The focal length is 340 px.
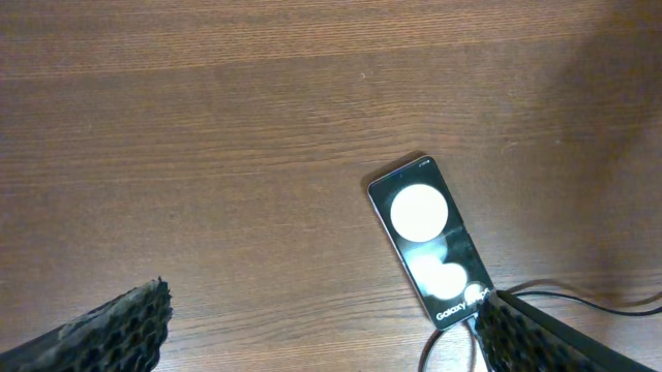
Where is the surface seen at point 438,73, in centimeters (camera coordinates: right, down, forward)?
(10.4, -11.1, 32.8)

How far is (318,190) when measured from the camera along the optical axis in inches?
12.96

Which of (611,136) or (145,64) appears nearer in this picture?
(145,64)

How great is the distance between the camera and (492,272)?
13.57 inches

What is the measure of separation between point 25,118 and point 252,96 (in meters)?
0.21

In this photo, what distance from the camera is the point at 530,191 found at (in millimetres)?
341

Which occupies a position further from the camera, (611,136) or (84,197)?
(611,136)

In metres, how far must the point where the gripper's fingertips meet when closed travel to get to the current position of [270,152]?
0.24

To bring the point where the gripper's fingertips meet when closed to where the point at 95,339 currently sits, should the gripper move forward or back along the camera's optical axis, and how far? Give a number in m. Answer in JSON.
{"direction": "back", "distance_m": 0.029}

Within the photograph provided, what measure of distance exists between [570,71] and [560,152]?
0.267 feet

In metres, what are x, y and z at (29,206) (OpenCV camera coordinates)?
(-0.287, 0.019, 0.315)

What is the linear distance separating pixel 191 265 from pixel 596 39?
1.514 feet

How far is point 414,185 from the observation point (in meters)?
0.33

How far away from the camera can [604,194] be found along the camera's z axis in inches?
13.61

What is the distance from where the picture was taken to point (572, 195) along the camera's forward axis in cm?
34.4

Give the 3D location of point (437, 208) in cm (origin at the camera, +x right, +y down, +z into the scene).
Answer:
(10.3, 2.1, 32.8)

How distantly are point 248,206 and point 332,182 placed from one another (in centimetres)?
8.5

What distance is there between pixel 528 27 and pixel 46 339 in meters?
0.41

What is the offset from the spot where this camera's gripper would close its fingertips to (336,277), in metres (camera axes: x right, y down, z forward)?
(0.006, 0.057, 0.241)

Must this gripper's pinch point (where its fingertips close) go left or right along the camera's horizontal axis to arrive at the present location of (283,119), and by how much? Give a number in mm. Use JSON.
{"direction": "left", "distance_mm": 45}

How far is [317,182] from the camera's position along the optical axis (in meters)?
0.33

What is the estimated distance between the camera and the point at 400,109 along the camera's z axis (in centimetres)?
32.8

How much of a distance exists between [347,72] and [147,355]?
0.29 metres

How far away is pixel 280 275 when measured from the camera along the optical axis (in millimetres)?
333
